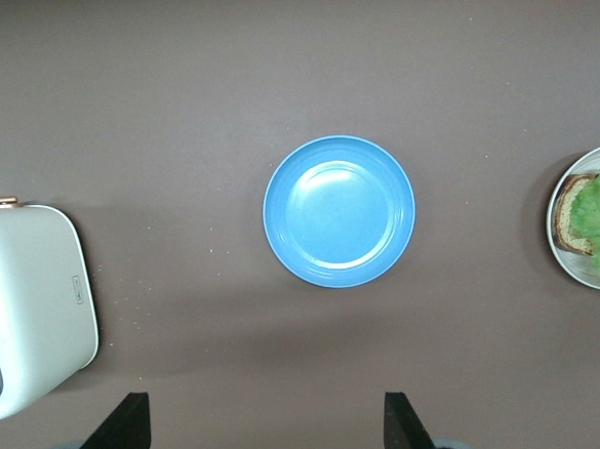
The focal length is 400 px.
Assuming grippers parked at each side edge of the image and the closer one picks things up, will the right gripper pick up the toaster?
No
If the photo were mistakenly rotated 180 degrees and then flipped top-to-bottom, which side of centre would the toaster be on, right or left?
Right
